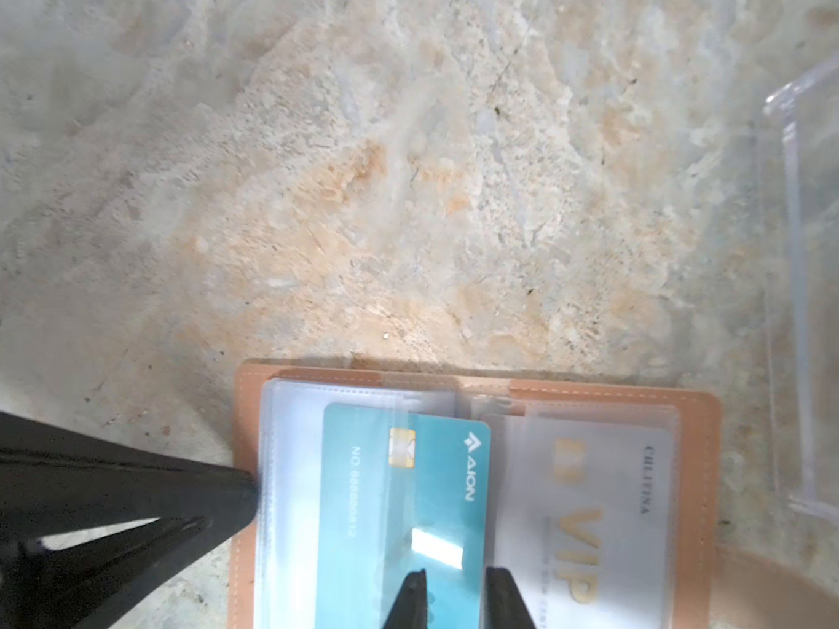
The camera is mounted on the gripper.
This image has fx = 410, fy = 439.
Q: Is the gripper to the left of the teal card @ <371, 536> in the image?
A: no
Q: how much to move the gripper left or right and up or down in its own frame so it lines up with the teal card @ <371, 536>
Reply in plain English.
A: Aligning the claw with the teal card @ <371, 536> in gripper coordinates takes 0.031 metres to the left and 0.030 metres down.
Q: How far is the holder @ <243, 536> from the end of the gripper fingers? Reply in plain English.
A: Measured at the fingertips, my distance to the holder @ <243, 536> is 0.105 metres.
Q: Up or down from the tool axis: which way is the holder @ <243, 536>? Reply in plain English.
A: For pointing at the holder @ <243, 536>, the required vertical shift in the gripper's own frame is down.
